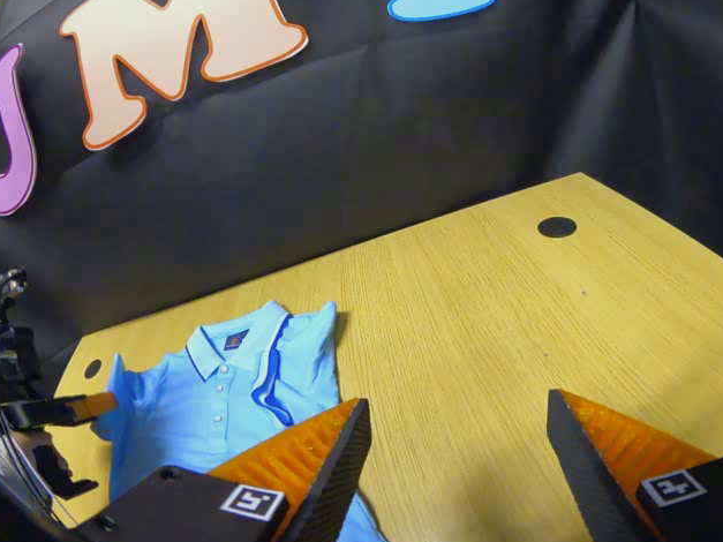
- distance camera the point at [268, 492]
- ~7.9 cm
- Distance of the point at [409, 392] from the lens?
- ~33.0 cm
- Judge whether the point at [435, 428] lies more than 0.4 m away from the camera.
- No
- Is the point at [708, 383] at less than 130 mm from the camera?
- No
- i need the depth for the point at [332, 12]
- ~39.7 cm
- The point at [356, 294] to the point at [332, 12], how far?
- ~44.9 cm
